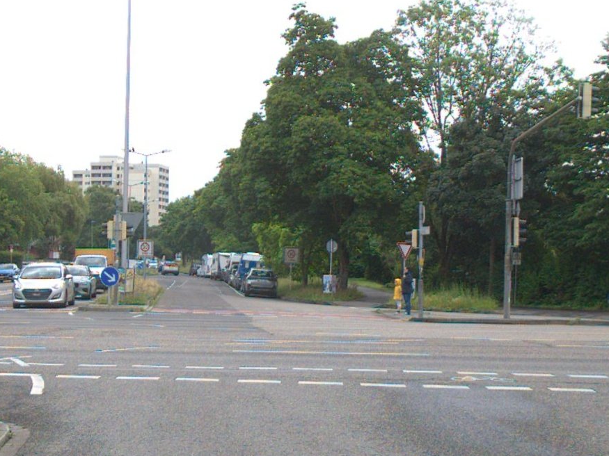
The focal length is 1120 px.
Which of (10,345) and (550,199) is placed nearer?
(10,345)

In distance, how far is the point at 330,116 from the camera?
5676cm

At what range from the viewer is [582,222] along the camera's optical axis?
51491mm

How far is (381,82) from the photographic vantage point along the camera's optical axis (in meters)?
57.9

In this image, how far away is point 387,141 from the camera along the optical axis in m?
55.7

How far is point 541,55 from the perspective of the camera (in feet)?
194

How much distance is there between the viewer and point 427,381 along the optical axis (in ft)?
42.9

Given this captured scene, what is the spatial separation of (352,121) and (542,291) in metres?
17.6

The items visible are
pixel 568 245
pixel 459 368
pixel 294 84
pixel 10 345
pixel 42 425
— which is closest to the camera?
pixel 42 425

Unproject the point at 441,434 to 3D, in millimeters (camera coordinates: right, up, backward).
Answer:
(1124, -1626, -9320)

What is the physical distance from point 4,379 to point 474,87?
4872cm

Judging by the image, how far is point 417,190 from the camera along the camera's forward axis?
188 ft

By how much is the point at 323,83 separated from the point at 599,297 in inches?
677

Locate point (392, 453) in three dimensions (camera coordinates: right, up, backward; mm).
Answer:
(647, -1601, -8384)

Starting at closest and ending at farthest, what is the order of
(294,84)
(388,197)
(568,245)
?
(568,245), (388,197), (294,84)

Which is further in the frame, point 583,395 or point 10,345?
point 10,345

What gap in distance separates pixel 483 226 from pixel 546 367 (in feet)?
128

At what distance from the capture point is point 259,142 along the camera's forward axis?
57781 millimetres

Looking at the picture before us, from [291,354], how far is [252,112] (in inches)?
1733

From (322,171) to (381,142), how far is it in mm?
3807

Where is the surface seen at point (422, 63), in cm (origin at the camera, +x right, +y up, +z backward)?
(634, 843, -6149)

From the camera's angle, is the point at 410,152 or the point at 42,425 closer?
the point at 42,425

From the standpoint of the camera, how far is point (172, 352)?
56.9 ft
